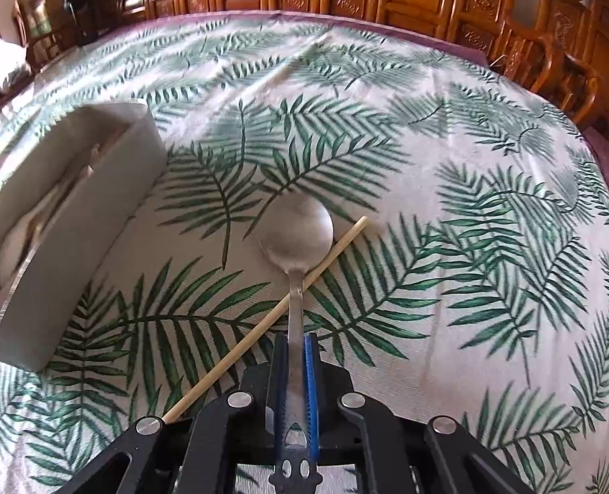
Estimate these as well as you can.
Prompt: So how far away from us is point (133, 251) in this picture? Reply in plain English.
Response: Looks like 6.8 inches.

Prompt: Checking: how far is point (154, 131) from my camera right now? Reply in plain English.
Response: Maybe 7.2 inches.

Prompt: Is it more than 10 inches from the camera to point (261, 312)? (Y/N)
Response: N

Prompt: Is point (131, 291) located more distant from the camera compared to point (195, 137)? (Y/N)
Response: N

Prompt: Distance of point (131, 291) relative to point (260, 344)? Reply in plain English.
Response: Straight line: 3.5 inches.

Prompt: Depth to point (265, 76), please. Reply in plain English.
Response: Maybe 11.7 inches.

Prompt: Work out how far point (154, 131) is from point (265, 76). Reply in plain English.
Response: approx 6.8 inches

